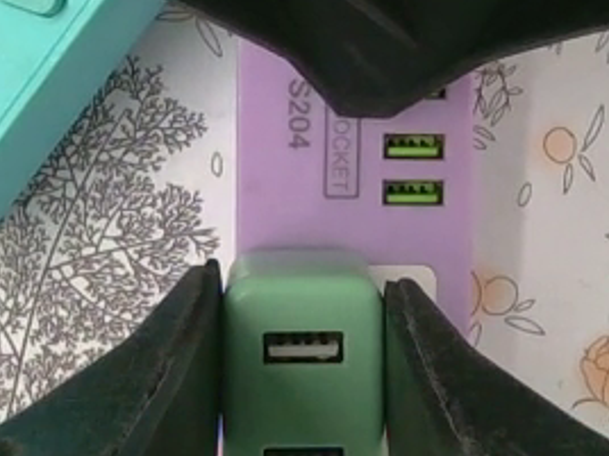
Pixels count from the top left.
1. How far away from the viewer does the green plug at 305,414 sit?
Approx. 0.137 m
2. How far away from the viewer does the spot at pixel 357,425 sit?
Approx. 0.138 m
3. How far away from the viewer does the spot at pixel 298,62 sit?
Approx. 0.150 m
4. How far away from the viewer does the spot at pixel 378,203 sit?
Approx. 0.182 m
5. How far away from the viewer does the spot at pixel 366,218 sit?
Approx. 0.182 m
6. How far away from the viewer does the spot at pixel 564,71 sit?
Approx. 0.212 m
